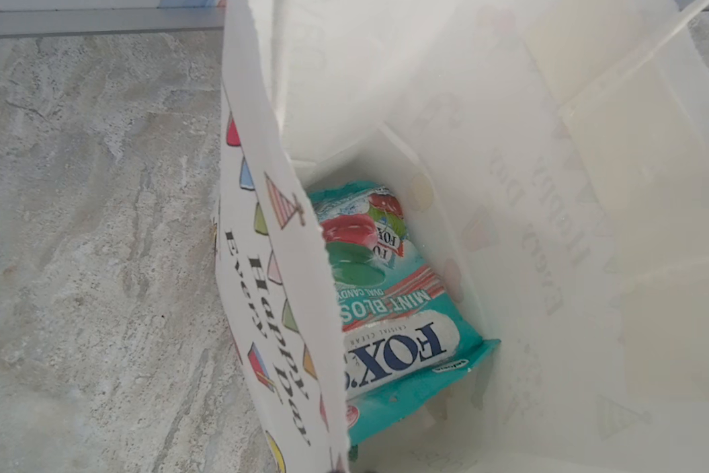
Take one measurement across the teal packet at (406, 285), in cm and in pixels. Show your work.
Actual span ~ 14.0 cm
Edges: (391, 191), (425, 402)
Span in the image = sqrt((425 - 391)**2 + (402 - 191)**2) = 214 px
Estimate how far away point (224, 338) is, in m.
0.339
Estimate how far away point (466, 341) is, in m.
0.279
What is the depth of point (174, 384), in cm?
32.2
